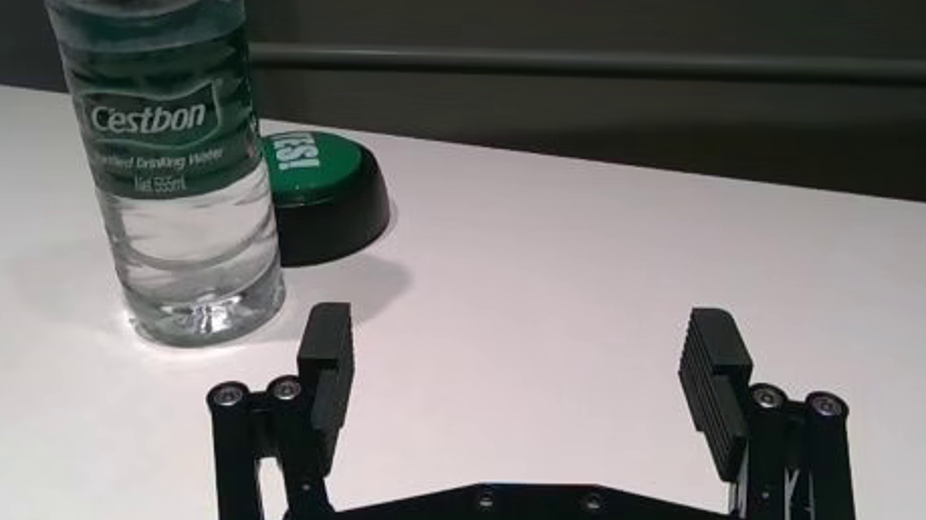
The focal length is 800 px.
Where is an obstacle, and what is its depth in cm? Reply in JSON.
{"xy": [156, 63], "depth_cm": 25.0}
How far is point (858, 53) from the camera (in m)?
0.854
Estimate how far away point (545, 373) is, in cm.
29.8
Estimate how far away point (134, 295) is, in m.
0.303
